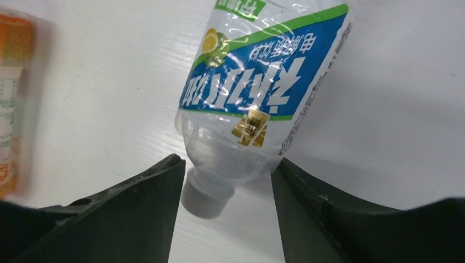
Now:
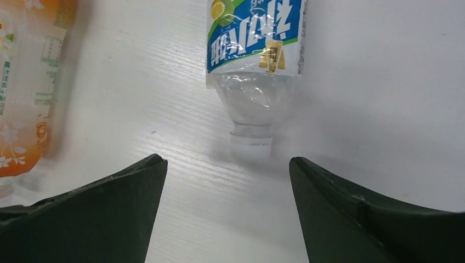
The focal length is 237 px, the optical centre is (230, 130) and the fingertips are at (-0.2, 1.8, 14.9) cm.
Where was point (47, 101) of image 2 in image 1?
[5, 143]
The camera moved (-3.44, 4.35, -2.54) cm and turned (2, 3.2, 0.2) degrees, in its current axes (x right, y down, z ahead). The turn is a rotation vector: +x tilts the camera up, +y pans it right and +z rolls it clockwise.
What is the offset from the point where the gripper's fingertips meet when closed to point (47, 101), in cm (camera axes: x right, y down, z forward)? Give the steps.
Same point in image 1: (5, 143)
Lens distortion: small
Without the rotation = (5, 143) rotated by (-2, -3.2, -0.2) degrees = (-22, 153)
Parallax in x = -22 - 47 = -69 px
Pixels from centre = -22 - 230 = -252 px
Depth = (focal length * move right - pixels from centre * move ahead) / parallax = (237 * (-3.44) - (-252) * (-2.54)) / (-69) = (-815.28 - 640.08) / (-69) = -1455.36 / (-69) = 21.1 cm
Right of the camera ≈ -16.5 cm
Down from the camera ≈ -2.7 cm
Offset = (right, down, depth) - fingertips = (-16.5, -2.7, 21.1) - (-0.2, 1.8, 14.9) = (-16.3, -4.5, 6.2) cm
If I closed now, would that point be between the fingertips? no
